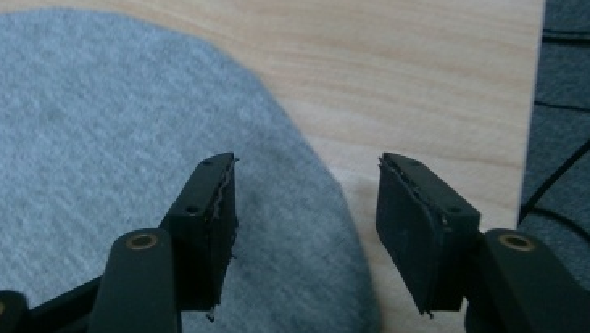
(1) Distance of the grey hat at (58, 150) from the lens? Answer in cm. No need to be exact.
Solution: 12 centimetres
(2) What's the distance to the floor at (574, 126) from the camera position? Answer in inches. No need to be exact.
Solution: 35 inches
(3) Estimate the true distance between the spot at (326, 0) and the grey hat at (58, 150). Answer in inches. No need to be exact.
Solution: 5 inches
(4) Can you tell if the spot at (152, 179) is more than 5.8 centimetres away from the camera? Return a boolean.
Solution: true
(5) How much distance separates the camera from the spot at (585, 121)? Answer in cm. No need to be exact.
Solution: 88 centimetres
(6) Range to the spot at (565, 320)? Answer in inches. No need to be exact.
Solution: 2 inches
